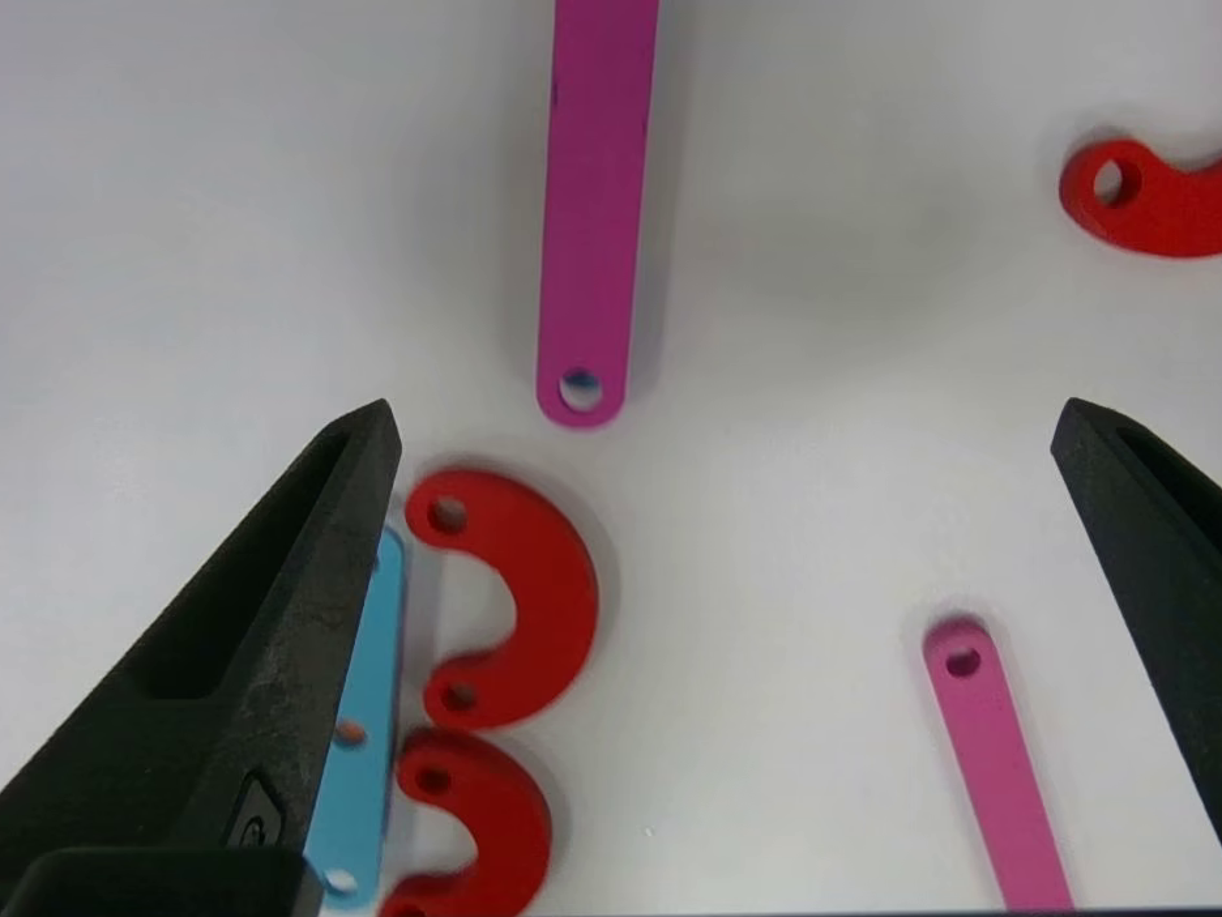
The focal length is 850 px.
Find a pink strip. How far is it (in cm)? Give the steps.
Position in the image: (965, 664)
Opposite edges: (964, 778), (1029, 759)
Apparent size = √((1029 - 964)² + (778 - 759)²) = 68 px
True size ≈ 1.8 cm
Depth = focal length × true size / apparent size = 850 × 1.8 / 68 = 22.5 cm
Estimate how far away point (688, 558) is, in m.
0.211
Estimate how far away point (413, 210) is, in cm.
18.5
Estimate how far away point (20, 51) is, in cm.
17.5
